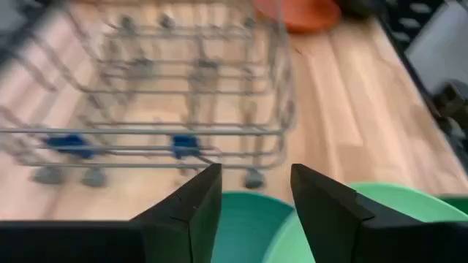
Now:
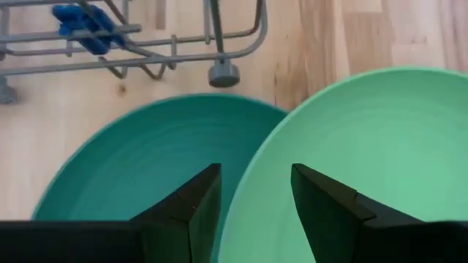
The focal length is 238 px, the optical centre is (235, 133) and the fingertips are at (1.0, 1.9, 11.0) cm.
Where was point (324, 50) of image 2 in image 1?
[325, 168]
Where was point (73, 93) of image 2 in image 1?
[145, 184]
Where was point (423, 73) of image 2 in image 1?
[399, 189]
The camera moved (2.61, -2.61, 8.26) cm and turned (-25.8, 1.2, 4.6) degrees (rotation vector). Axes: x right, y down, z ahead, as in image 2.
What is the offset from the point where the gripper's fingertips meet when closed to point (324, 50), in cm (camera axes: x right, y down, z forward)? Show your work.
Same point in image 1: (325, 168)
Lens distortion: small
Without the rotation = (325, 168) rotated by (25.8, -1.2, -4.6) degrees = (321, 51)
Parallax in x = 321 - 324 = -3 px, too small to triangulate
Estimated depth ≈ 23.8 cm
Right of the camera = (x - centre x) * depth / focal length = (324 - 235) * 23.8 / 238 = 8.9 cm
Down from the camera = (y - centre y) * depth / focal length = (50 - 133) * 23.8 / 238 = -8.3 cm
Offset = (right, down, depth) - fingertips = (8.9, -8.3, 23.8) - (1.0, 1.9, 11.0) = (7.9, -10.2, 12.8) cm
Between the fingers? no
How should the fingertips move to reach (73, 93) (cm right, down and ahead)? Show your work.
Same point in image 1: (145, 184)
Lens distortion: small
Without the rotation = (145, 184) rotated by (25.8, -1.2, -4.6) degrees = (139, 83)
Parallax in x = 139 - 73 = 66 px
Pixels from centre = 139 - 235 = -96 px
Depth = (focal length * move right - pixels from centre * move ahead) / parallax = (238 * 2.61 - (-96) * 8.26) / 66 = (621.18 - (-792.96)) / 66 = 1414.14 / 66 = 21.4 cm
Right of the camera ≈ -14.8 cm
Down from the camera ≈ -3.6 cm
Offset = (right, down, depth) - fingertips = (-14.8, -3.6, 21.4) - (1.0, 1.9, 11.0) = (-15.8, -5.5, 10.4) cm
Between the fingers? no
